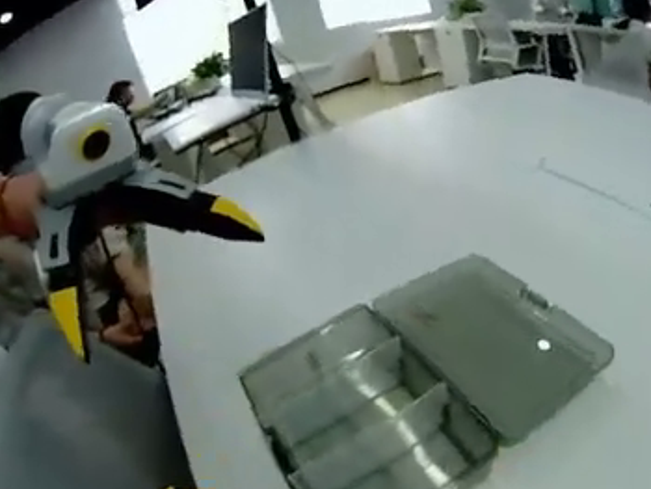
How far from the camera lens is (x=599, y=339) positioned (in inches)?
8.89

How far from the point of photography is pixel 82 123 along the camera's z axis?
216mm

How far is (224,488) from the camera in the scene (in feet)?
0.814

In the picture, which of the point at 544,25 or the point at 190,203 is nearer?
the point at 190,203

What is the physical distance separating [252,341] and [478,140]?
519 mm

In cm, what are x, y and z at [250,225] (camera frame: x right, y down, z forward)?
(-5.6, -1.5, 29.1)

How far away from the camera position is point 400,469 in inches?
8.83

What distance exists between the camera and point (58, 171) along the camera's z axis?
0.215 m

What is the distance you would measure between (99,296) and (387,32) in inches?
175.06

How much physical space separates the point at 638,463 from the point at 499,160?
48.7cm

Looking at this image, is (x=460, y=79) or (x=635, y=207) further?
(x=460, y=79)

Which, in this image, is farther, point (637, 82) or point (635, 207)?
point (637, 82)

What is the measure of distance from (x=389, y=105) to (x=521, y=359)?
3.836 m

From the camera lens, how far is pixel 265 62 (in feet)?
2.736

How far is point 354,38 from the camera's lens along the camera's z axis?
4679mm

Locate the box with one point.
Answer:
(371, 421)

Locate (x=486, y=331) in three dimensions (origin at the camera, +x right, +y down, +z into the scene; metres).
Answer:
(0.121, 0.064, 0.274)

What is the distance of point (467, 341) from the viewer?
270 mm
